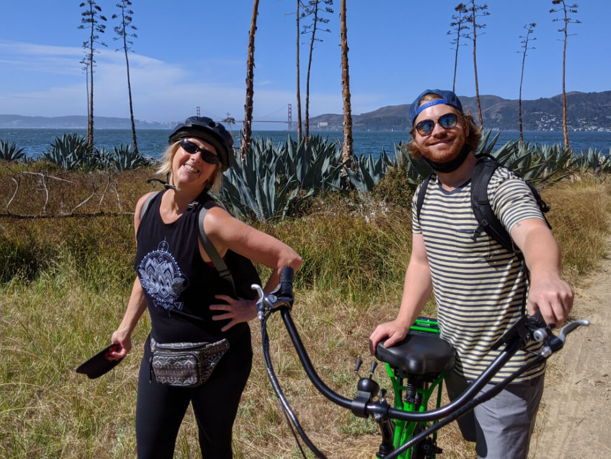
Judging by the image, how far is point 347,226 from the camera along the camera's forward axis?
23.1ft

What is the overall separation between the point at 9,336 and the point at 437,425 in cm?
440

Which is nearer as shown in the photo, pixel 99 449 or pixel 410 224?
pixel 99 449

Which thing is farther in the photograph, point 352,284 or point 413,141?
point 352,284

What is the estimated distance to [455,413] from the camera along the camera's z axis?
1.04 metres

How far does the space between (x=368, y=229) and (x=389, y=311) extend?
6.41ft

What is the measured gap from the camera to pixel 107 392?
147 inches

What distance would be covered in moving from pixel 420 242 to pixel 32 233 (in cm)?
611

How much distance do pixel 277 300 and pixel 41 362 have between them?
3346 millimetres

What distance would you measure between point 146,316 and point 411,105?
3632 mm

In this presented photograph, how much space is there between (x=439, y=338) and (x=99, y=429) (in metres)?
2.35

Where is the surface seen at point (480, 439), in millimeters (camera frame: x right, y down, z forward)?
(605, 726, 1887)

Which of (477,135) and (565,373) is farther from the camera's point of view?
(565,373)

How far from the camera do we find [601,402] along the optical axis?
377 cm

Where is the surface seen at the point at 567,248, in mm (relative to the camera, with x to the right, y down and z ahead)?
(3474, 257, 7197)

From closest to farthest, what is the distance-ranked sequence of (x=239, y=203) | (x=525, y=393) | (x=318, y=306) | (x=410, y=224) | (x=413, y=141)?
(x=525, y=393) < (x=413, y=141) < (x=318, y=306) < (x=410, y=224) < (x=239, y=203)

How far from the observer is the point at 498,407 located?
178cm

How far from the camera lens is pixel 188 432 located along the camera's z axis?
328 centimetres

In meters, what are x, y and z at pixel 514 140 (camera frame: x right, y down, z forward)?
(4.02, -1.71, 10.46)

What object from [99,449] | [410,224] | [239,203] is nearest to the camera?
[99,449]

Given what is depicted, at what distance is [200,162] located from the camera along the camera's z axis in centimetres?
219

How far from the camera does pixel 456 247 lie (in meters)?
1.88

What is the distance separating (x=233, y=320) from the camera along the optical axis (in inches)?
84.0
